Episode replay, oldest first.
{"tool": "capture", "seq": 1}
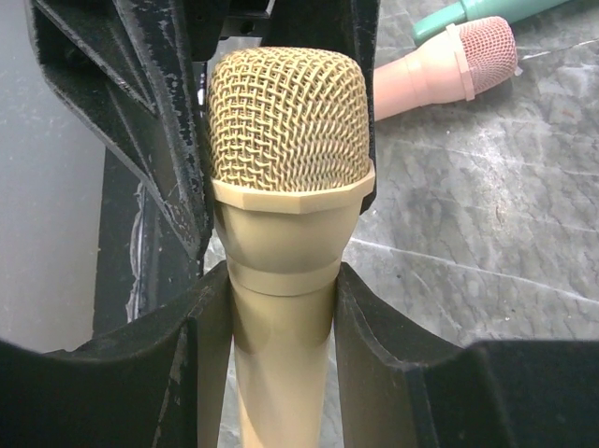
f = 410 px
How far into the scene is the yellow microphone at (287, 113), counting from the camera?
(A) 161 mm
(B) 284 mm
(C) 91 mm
C
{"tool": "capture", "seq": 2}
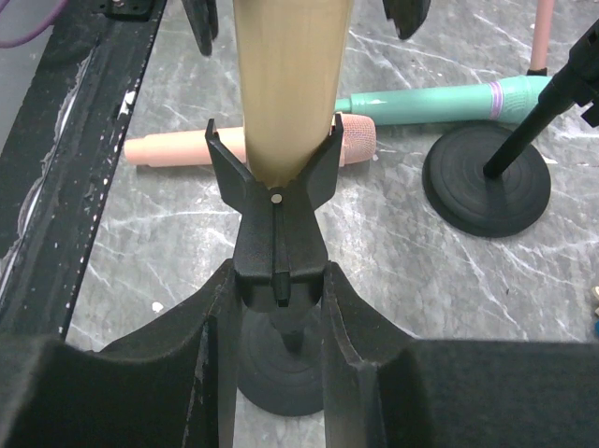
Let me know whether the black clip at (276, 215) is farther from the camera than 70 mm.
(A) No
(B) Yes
B
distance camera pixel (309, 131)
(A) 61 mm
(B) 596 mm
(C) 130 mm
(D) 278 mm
C
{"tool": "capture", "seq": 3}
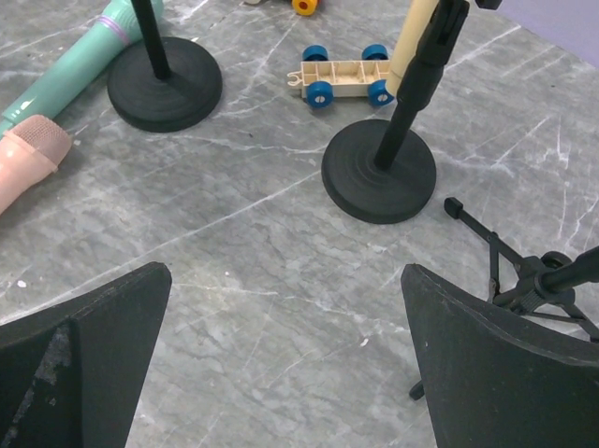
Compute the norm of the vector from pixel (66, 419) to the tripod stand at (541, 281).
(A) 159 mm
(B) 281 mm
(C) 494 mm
B
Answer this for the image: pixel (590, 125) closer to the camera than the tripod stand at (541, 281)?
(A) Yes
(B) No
B
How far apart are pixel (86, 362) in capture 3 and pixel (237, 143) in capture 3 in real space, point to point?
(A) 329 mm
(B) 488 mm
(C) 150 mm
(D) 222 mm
A
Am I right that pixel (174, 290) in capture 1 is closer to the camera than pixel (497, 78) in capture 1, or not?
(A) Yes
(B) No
B
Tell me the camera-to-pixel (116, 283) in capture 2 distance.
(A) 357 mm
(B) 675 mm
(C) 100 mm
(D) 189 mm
A
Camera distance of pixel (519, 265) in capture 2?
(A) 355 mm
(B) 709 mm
A
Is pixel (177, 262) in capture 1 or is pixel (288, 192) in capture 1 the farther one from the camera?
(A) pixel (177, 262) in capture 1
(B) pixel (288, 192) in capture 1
A
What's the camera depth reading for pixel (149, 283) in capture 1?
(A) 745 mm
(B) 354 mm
B
